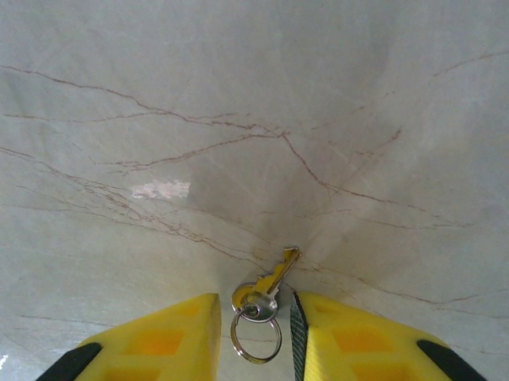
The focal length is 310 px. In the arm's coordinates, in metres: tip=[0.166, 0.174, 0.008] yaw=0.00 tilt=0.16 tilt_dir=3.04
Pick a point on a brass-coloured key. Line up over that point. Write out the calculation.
Brass-coloured key: pixel (274, 278)
Where the gripper would land: (255, 309)
Gap right in the image ≈ 0.006 m
Gap up in the image ≈ 0.012 m
Image right, in the arm's axes = (cos(yaw), sin(yaw)) = (cos(0.00), sin(0.00)) = (1.000, 0.000)
Image up, in the arm's axes = (-sin(yaw), cos(yaw)) = (0.000, 1.000)
Move = gap right × image right + gap up × image up = 0.006 × (1.000, 0.000) + 0.012 × (0.000, 1.000) = (0.006, 0.012) m
Goal = tip + move = (0.166, 0.174) + (0.006, 0.012) = (0.172, 0.186) m
Distance to move = √(0.006² + 0.012²) = 0.013 m
Lined up before moving (within 0.02 m)? 0.013 < 0.02, so yes
